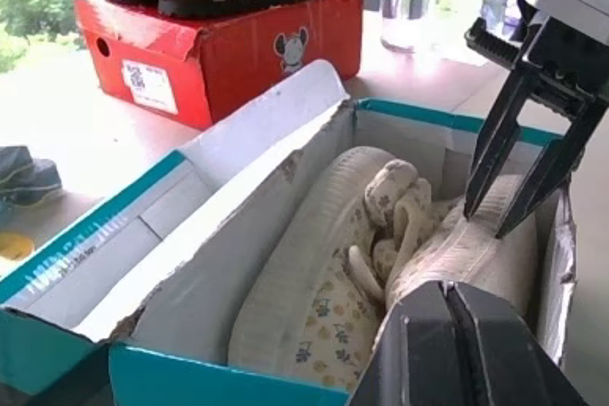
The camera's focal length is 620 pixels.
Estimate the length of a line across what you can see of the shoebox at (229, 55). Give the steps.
Actual size ≈ 23.8 cm
Opposite edges: (93, 60), (359, 52)
Size in pixels = √((359 - 93)² + (60 - 52)²) = 266 px
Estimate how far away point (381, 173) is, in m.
0.288
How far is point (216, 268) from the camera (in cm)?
22.9
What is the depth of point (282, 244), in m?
0.262
